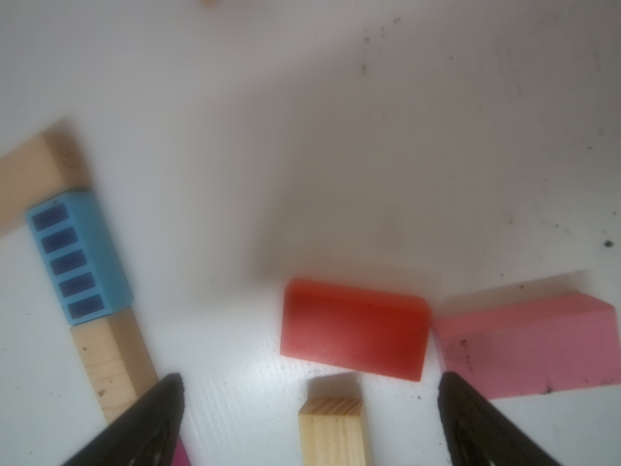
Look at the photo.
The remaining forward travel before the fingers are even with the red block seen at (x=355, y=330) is 0.025 m.
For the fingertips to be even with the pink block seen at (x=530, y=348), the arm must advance 0.014 m.
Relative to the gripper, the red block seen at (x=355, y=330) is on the right.
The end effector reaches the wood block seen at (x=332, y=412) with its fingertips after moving 0.012 m to the right, 0.041 m down and 0.019 m forward.
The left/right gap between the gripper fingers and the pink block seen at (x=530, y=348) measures 0.086 m to the right.
